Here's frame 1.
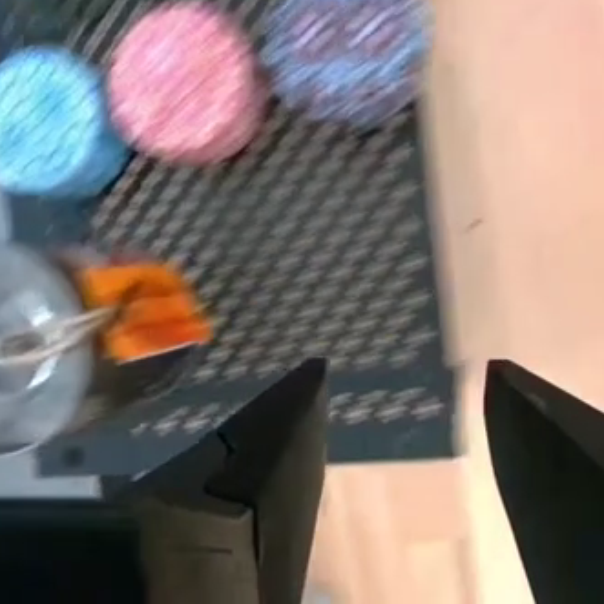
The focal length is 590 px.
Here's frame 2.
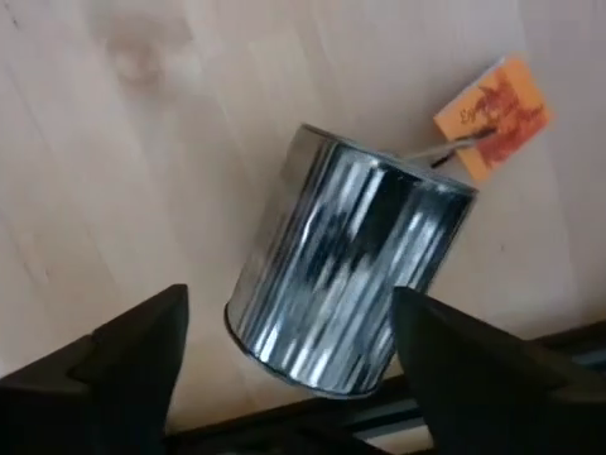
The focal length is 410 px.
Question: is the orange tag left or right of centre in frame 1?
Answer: Left.

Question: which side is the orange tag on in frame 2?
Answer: Right.

